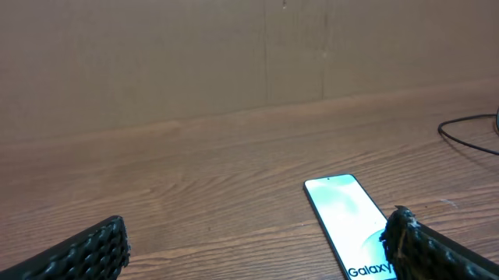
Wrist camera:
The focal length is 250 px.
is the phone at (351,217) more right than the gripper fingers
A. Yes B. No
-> A
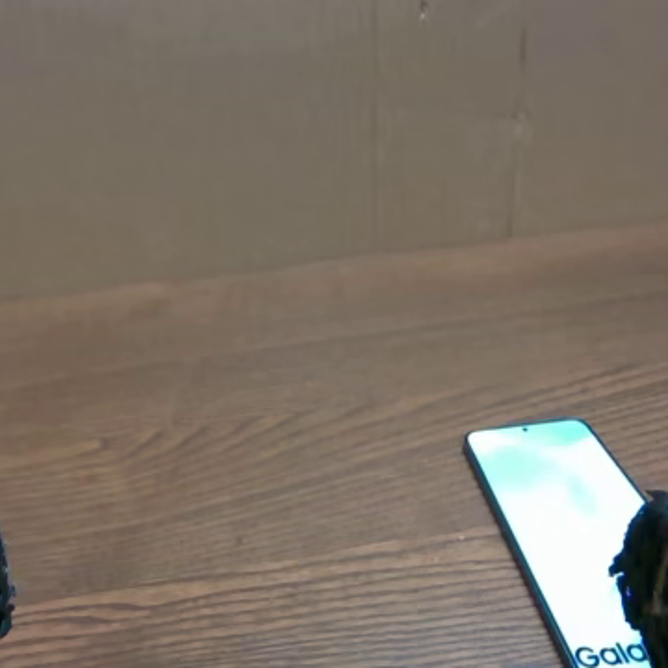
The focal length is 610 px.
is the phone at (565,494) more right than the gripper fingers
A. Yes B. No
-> A
